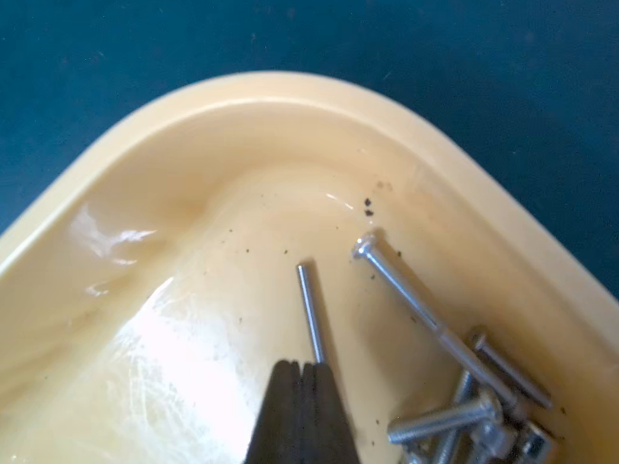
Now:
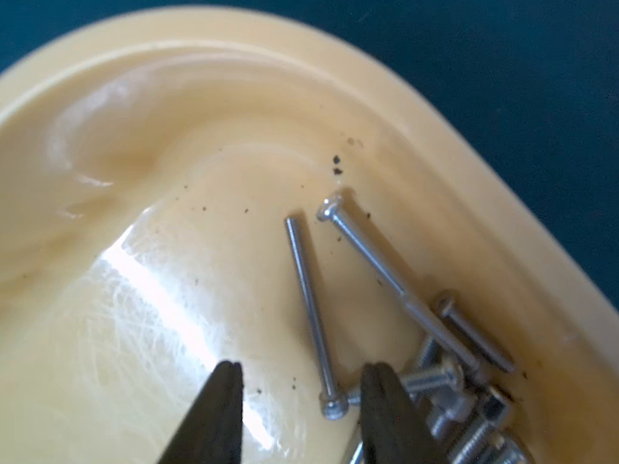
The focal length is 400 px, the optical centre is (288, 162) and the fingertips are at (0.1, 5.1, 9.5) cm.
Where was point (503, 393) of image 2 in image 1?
[544, 429]
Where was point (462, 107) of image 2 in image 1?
[481, 151]
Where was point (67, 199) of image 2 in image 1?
[127, 245]
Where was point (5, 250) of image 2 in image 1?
[70, 292]
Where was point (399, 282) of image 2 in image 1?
[432, 316]
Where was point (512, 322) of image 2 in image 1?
[546, 356]
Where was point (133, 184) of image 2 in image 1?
[185, 228]
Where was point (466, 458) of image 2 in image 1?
out of view
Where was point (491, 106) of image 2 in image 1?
[507, 150]
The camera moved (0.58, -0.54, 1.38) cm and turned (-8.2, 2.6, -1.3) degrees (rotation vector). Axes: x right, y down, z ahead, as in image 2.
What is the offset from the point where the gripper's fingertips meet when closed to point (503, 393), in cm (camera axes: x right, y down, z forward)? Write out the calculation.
Match in image 1: (544, 429)
Lens distortion: small
With the camera's turn undone = (544, 429) rotated by (8.2, -2.6, 1.3) degrees = (496, 352)
Disparity in y = 352 - 393 = -41 px
Pixels from centre = 352 - 162 = 190 px
Depth = (focal length × move down - pixels from centre × move ahead) / disparity = (400 × (-0.54) - 190 × 1.38) / (-41) = (-216 - 262.2) / (-41) = -478.2 / (-41) = 11.7 cm
Right of the camera ≈ 6.3 cm
Down from the camera ≈ 6.3 cm
From the fingertips = (right, down, depth) - fingertips = (6.3, 6.3, 11.7) - (0.1, 5.1, 9.5) = (6.2, 1.2, 2.2) cm
Would the fingertips close on that exact spot? no
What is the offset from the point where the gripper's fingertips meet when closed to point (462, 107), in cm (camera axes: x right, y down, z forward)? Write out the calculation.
Match in image 1: (481, 151)
Lens distortion: small
With the camera's turn undone = (481, 151) rotated by (8.2, -2.6, 1.3) degrees = (462, 98)
Disparity in y = 98 - 107 = -9 px, too small to triangulate
Depth by eye ≈ 12.4 cm
Right of the camera = (x - centre x) × depth / focal length = (462 - 288) × 12.4 / 400 = 5.4 cm
Down from the camera = (y - centre y) × depth / focal length = (107 - 162) × 12.4 / 400 = -1.7 cm
From the fingertips = (right, down, depth) - fingertips = (5.4, -1.7, 12.4) - (0.1, 5.1, 9.5) = (5.3, -6.8, 2.9) cm
Would the fingertips close on that exact spot? no
